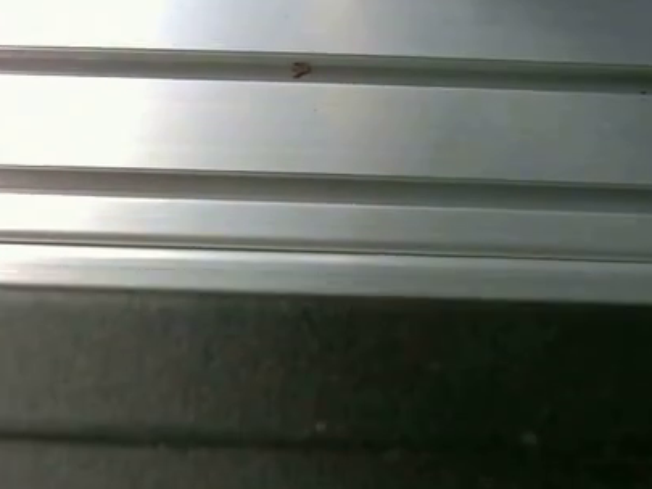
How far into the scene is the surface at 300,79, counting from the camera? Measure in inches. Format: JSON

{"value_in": 8.6}

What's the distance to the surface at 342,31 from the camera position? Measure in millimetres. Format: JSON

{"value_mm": 215}

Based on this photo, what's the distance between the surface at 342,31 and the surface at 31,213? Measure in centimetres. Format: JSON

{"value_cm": 12.0}

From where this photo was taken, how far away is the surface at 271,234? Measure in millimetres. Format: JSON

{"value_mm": 214}

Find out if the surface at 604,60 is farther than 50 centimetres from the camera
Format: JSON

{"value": false}

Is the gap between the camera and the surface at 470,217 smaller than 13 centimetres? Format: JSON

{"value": false}

